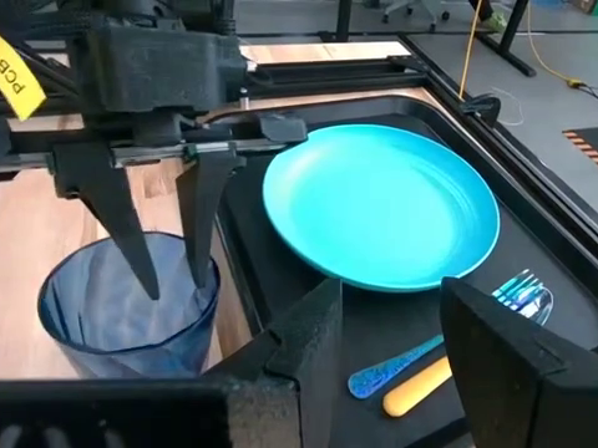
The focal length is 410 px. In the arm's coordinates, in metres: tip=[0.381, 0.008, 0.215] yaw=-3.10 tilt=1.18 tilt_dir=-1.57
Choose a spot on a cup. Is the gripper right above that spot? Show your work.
Cup: pixel (115, 316)
Spot straight below the gripper: below the picture
Gap right in the picture ≈ -0.141 m
Gap up in the picture ≈ 0.068 m
Picture right, in the arm's axes = (cos(yaw), sin(yaw)) = (cos(-3.10), sin(-3.10)) = (-0.999, -0.042)
Picture up, in the arm's axes = (-sin(yaw), cos(yaw)) = (0.042, -0.999)
Move = gap right × picture right + gap up × picture up = -0.141 × (-0.999, -0.042) + 0.068 × (0.042, -0.999) = (0.144, -0.062) m
Target = tip + move = (0.381, 0.008) + (0.144, -0.062) = (0.525, -0.054) m
Distance to move = √(0.144² + (-0.062)²) = 0.157 m
Lined up (within 0.02 m)? 0.157 ≥ 0.02, so no
